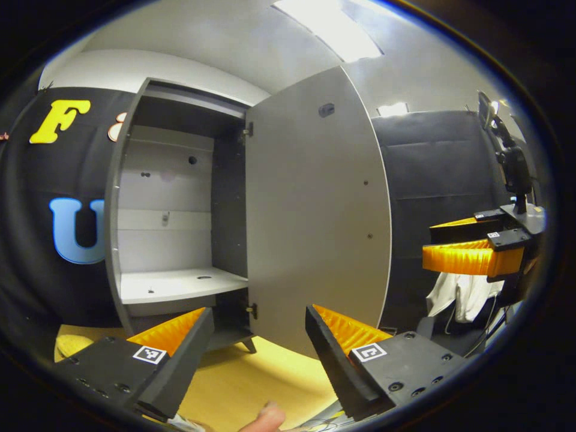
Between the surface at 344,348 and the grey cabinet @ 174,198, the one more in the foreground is the surface at 344,348.
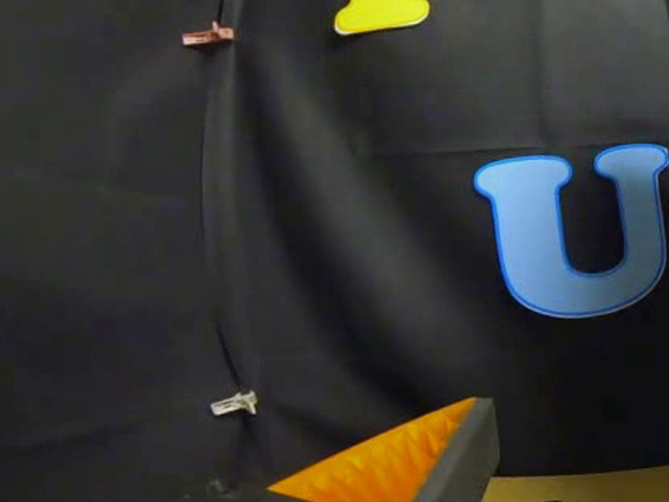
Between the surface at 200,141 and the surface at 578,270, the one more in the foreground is the surface at 578,270.
